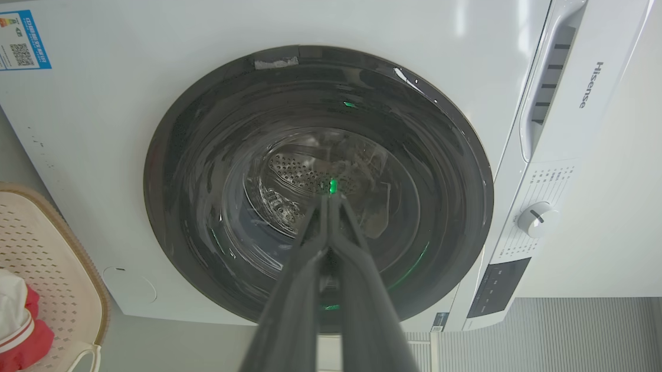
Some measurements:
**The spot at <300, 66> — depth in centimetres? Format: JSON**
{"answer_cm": 30.4}

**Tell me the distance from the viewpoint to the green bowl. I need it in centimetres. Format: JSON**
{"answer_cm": null}

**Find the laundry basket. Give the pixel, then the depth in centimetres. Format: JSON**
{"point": [48, 259], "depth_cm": 39.7}

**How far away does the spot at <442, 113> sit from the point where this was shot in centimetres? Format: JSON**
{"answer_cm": 32.6}

